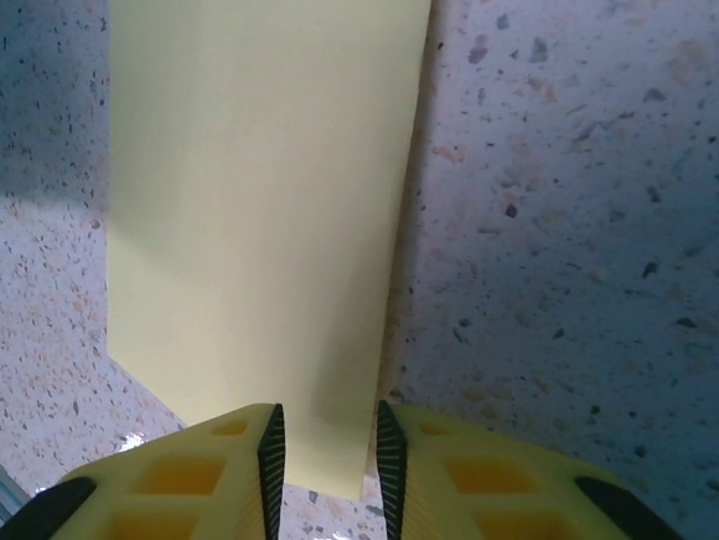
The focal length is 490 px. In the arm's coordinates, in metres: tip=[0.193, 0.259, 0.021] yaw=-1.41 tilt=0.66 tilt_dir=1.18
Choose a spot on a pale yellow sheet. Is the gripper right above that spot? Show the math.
Pale yellow sheet: at (268, 58)
Going straight down, the gripper lands at: (361, 404)
Error right in the image ≈ -0.022 m
Error up in the image ≈ 0.073 m
Image right, in the arm's axes = (cos(yaw), sin(yaw)) = (cos(-1.41), sin(-1.41)) = (0.160, -0.987)
Image up, in the arm's axes = (-sin(yaw), cos(yaw)) = (0.987, 0.160)
Move = error right * image right + error up * image up = -0.022 * (0.160, -0.987) + 0.073 * (0.987, 0.160) = (0.069, 0.033) m
New position = tip + move = (0.193, 0.259) + (0.069, 0.033) = (0.262, 0.292) m
Length of the move = sqrt(0.069^2 + 0.033^2) = 0.076 m
Lined up (within 0.02 m)? 0.076 >= 0.02, so no
